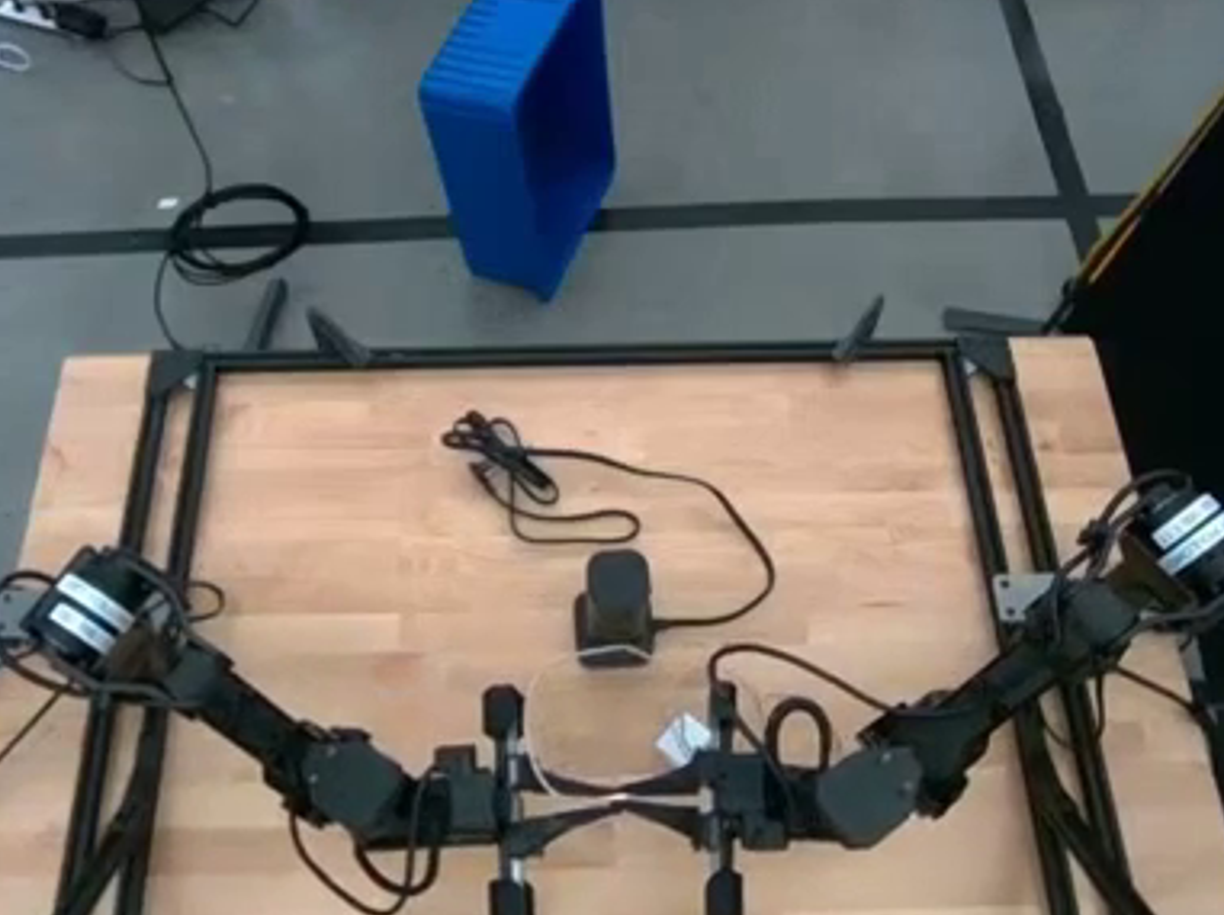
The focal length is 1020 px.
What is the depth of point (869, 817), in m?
0.695
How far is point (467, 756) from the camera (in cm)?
75.6
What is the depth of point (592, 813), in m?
0.798
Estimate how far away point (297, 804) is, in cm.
80.3
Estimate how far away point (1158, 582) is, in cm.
71.4
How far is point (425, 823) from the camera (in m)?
0.797
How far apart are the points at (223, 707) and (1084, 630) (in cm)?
59.0
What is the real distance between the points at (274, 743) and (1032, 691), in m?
0.550
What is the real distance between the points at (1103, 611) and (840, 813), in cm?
22.0
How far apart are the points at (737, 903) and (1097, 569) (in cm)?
34.6
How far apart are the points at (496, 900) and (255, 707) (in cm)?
23.0
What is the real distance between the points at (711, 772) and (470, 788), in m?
0.189
